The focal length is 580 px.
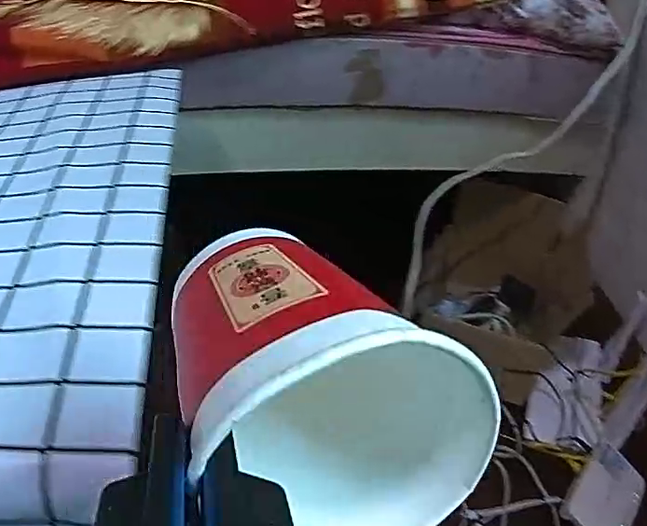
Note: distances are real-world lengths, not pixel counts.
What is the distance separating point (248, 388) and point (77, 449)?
14.9 cm

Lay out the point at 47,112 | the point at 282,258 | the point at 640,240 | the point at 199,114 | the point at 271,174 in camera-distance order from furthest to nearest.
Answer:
1. the point at 271,174
2. the point at 640,240
3. the point at 199,114
4. the point at 47,112
5. the point at 282,258

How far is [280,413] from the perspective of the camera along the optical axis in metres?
0.154

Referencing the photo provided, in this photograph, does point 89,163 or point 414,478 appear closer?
point 414,478

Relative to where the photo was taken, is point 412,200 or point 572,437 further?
point 412,200

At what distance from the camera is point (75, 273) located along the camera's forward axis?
30.9 centimetres

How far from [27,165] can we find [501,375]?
0.694 metres

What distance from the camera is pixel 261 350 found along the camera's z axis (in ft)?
0.363

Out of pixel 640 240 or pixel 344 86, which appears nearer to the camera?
pixel 344 86

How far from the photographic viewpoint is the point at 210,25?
0.646 m

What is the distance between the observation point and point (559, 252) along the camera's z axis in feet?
3.110

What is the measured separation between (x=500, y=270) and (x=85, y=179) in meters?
0.792

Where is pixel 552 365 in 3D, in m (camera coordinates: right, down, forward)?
(0.373, 0.154, 0.856)

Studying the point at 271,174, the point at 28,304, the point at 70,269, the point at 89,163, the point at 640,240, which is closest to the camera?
the point at 28,304

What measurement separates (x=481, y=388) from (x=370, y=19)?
0.664m

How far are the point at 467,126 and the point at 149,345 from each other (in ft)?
2.244

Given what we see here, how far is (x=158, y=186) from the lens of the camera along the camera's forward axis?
39.9cm

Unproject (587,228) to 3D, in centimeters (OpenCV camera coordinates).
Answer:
(50.6, -6.8, 100.2)

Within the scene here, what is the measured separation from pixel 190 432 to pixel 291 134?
702mm

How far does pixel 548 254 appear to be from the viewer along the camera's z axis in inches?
38.91

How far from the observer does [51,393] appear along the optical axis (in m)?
0.234

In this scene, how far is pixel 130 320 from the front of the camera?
0.280 m

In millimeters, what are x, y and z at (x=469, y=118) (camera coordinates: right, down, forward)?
(225, -212, 823)
